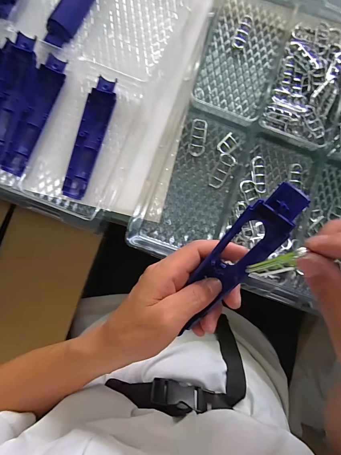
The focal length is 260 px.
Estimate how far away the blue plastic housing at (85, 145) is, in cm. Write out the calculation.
Edge pixels: (108, 80), (68, 197)
Real size: about 16.8 cm
Size in the image = sqrt((108 - 68)^2 + (197 - 80)^2) = 124 px
Depth = focal length * real size / size in the image = 260 * 16.8 / 124 = 35.2 cm
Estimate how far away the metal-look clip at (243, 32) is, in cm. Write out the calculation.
Edge pixels: (248, 14), (236, 49)
Real size: about 5.5 cm
Size in the image = sqrt((248 - 236)^2 + (49 - 14)^2) = 37 px
Depth = focal length * real size / size in the image = 260 * 5.5 / 37 = 38.6 cm
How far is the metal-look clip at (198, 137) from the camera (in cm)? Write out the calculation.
Edge pixels: (202, 119), (194, 157)
Real size: about 5.5 cm
Size in the image = sqrt((202 - 194)^2 + (157 - 119)^2) = 39 px
Depth = focal length * real size / size in the image = 260 * 5.5 / 39 = 36.7 cm
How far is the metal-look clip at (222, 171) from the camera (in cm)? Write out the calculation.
Edge pixels: (230, 154), (213, 188)
Real size: about 5.3 cm
Size in the image = sqrt((230 - 213)^2 + (188 - 154)^2) = 38 px
Depth = focal length * real size / size in the image = 260 * 5.3 / 38 = 36.3 cm
